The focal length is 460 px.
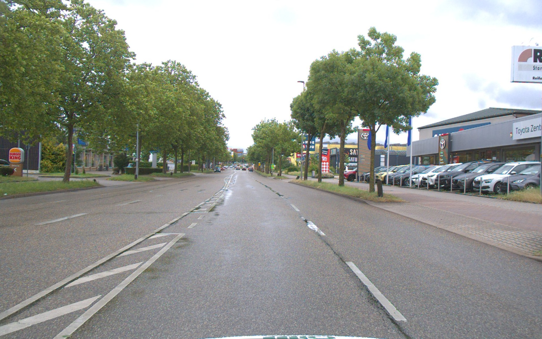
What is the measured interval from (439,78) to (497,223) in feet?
36.9

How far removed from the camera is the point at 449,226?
460 inches

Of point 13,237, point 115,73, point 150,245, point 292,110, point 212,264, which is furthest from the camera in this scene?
point 292,110

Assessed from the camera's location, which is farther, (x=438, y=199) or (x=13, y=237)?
(x=438, y=199)

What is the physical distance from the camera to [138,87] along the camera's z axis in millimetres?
32609

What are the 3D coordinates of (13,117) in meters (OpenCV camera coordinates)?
(-14.64, -2.64, 25.44)

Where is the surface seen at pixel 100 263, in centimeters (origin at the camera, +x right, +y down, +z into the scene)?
(-274, 145, 715)

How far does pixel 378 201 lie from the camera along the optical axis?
64.2 ft

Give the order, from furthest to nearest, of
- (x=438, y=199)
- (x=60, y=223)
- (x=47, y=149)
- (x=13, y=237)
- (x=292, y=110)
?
(x=47, y=149) → (x=292, y=110) → (x=438, y=199) → (x=60, y=223) → (x=13, y=237)

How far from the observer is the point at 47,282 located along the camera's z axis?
19.4 feet

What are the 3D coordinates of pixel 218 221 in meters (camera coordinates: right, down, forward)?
(-1.62, 1.46, 12.84)

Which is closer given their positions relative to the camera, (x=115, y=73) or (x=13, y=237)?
(x=13, y=237)

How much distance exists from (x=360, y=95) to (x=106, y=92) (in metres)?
21.4

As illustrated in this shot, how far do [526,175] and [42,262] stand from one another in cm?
2118

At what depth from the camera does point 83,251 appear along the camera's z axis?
820 cm

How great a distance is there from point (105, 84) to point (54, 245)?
2618 centimetres

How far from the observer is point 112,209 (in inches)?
629

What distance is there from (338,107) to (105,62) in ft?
58.2

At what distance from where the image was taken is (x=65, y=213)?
14334mm

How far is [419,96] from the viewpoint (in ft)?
63.5

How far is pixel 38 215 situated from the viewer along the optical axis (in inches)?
535

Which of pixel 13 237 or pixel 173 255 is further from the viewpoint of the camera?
pixel 13 237

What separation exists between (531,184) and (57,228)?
62.0ft
